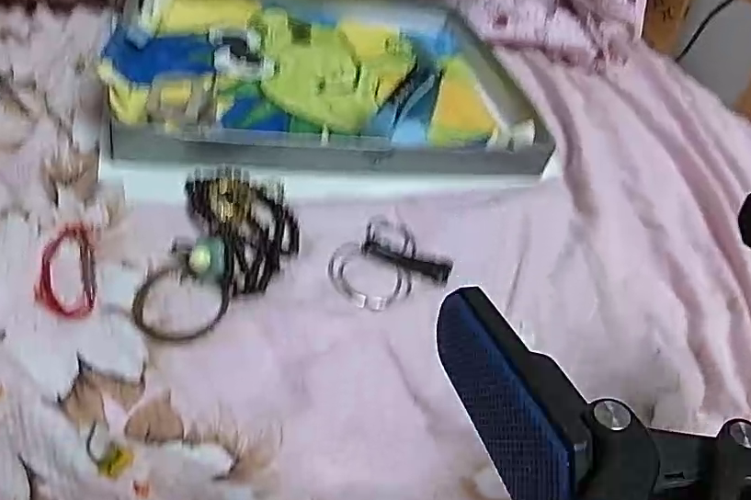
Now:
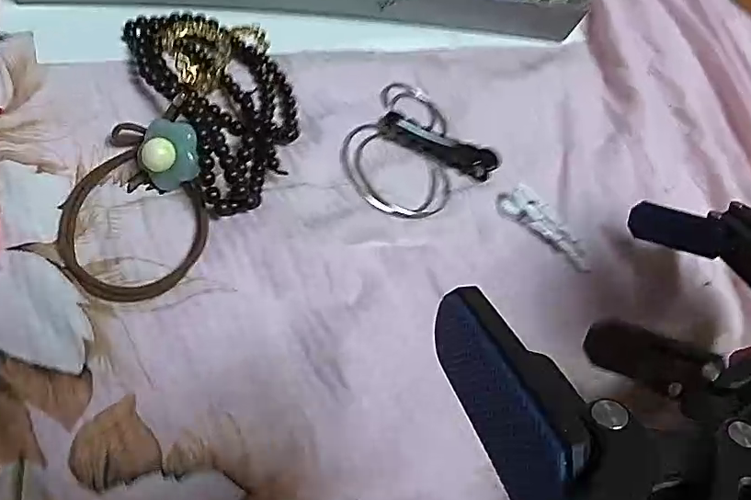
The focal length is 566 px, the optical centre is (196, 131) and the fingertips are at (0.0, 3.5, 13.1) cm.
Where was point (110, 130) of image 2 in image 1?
[171, 244]
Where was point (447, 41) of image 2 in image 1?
[428, 185]
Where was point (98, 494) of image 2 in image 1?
[140, 443]
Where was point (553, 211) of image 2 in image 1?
[502, 303]
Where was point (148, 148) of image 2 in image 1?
[194, 255]
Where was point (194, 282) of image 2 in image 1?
[217, 334]
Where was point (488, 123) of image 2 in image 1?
[453, 242]
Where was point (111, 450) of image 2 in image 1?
[151, 424]
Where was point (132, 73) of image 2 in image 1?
[189, 210]
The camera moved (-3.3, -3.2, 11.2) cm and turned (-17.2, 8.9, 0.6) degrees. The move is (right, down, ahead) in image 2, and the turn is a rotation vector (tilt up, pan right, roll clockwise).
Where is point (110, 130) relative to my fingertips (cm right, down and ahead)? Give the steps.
Same point in image 1: (171, 244)
Lens distortion: small
Corrected for the turn = (171, 244) rotated by (17.2, -8.9, -0.6) degrees = (82, 73)
Parallax in y = 73 − 130 = -57 px
Pixels from centre = 73 − 131 = -58 px
Depth = (focal length × move down − pixels from centre × move ahead) / parallax = (566 × (-3.2) − (-58) × 11.2) / (-57) = (-1811.2 − (-649.6)) / (-57) = -1161.6 / (-57) = 20.4 cm
Right of the camera = (x − centre x) × depth / focal length = (110 − 196) × 20.4 / 566 = -3.1 cm
Down from the camera = (y − centre y) × depth / focal length = (130 − 131) × 20.4 / 566 = 0.0 cm
Offset = (right, down, depth) − fingertips = (-3.1, 0.0, 20.4) − (0.0, 3.5, 13.1) = (-3.1, -3.5, 7.3) cm
Between the fingers? no
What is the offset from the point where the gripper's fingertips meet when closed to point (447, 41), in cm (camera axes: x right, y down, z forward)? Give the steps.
Same point in image 1: (428, 185)
Lens distortion: significant, but it mostly cancels in the depth
Corrected for the turn = (428, 185) rotated by (17.2, -8.9, -0.6) degrees = (333, 13)
Parallax in x = 333 − 447 = -114 px
Pixels from centre = 333 − 196 = 137 px
Depth = (focal length × move right − pixels from centre × move ahead) / parallax = (566 × (-3.3) − 137 × 11.2) / (-114) = (-1867.8 − 1534.4) / (-114) = -3402.2 / (-114) = 29.8 cm
Right of the camera ≈ 14.3 cm
Down from the camera ≈ -5.1 cm
Offset = (right, down, depth) − fingertips = (14.3, -5.1, 29.8) − (0.0, 3.5, 13.1) = (14.3, -8.6, 16.7) cm
Between the fingers? no
